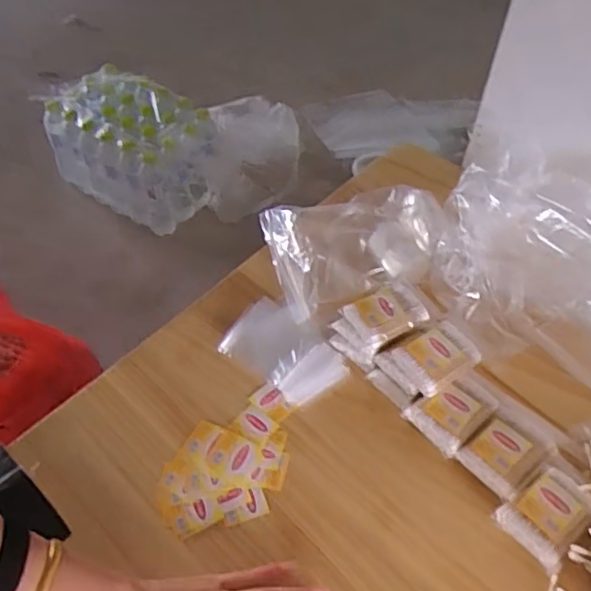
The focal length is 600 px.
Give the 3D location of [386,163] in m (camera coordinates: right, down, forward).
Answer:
(0.135, -0.195, 0.887)

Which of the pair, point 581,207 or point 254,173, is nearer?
point 581,207

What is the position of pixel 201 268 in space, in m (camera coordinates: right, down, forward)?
(-0.216, -0.063, 1.382)

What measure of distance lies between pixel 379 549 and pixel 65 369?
718 mm

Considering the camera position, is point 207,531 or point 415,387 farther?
point 415,387

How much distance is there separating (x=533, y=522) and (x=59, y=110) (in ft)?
4.324

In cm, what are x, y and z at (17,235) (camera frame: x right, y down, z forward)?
(-72.1, -15.7, 155.0)

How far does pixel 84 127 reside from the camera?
1347 mm

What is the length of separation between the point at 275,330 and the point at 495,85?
0.422 meters

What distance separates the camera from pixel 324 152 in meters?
1.638

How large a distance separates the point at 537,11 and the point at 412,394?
0.466 metres

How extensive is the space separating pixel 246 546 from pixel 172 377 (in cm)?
20.0

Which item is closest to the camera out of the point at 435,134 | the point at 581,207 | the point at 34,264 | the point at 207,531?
the point at 207,531

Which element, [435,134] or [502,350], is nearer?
[502,350]

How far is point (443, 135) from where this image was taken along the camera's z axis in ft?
5.423

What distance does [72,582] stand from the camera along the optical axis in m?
0.440

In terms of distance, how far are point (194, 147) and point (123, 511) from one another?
0.976 meters

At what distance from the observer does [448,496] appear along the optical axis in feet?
1.843

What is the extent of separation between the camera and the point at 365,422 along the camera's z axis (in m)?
0.614

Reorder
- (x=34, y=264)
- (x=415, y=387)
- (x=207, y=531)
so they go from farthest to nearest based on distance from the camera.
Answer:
(x=34, y=264) > (x=415, y=387) > (x=207, y=531)

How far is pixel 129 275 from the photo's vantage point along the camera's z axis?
1.420 meters

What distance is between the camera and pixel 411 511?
55.7 centimetres

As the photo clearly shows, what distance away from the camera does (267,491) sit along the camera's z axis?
22.27 inches
